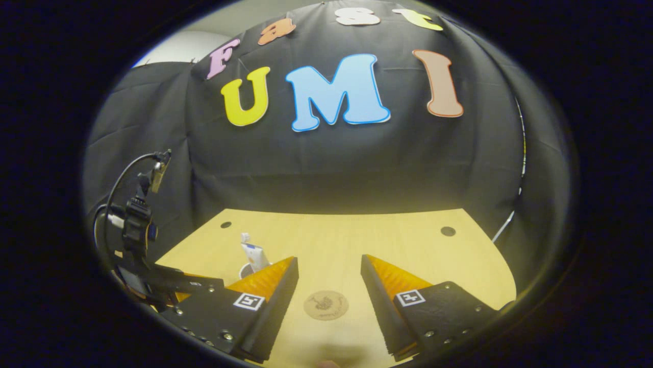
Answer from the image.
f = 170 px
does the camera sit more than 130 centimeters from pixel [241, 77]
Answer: No.
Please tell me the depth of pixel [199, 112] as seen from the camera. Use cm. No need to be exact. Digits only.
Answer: 64
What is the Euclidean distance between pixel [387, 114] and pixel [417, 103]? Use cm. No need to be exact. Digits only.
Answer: 11
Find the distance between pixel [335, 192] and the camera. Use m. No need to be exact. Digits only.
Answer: 0.60
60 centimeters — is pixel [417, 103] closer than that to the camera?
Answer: Yes.
